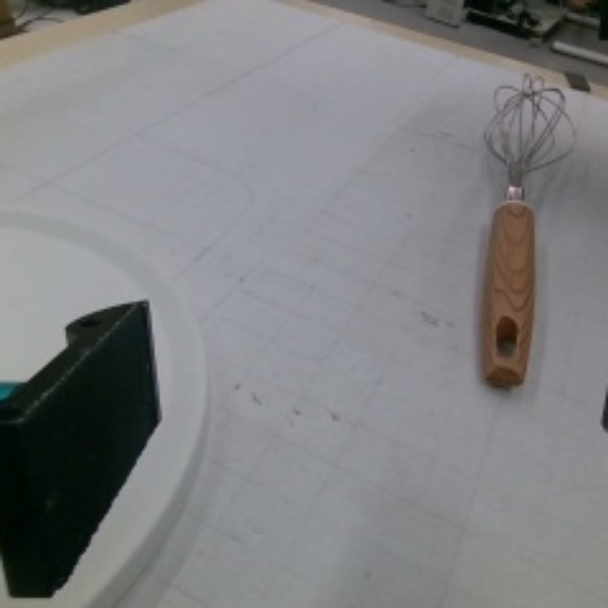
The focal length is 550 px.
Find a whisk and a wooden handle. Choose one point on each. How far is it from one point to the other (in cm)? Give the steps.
Whisk: at (523, 140), depth ≈ 41.6 cm
Wooden handle: at (510, 247), depth ≈ 27.2 cm
Difference in the image plane ≈ 11.2 cm
Depth difference = 41.6 − 27.2 = 14.4 cm
Total distance = √(difference in the image plane² + depth difference²) = √(11.2² + 14.4²) = 18.2 cm
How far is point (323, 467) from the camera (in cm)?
19.2
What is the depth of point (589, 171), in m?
0.394
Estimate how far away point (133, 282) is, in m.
0.232
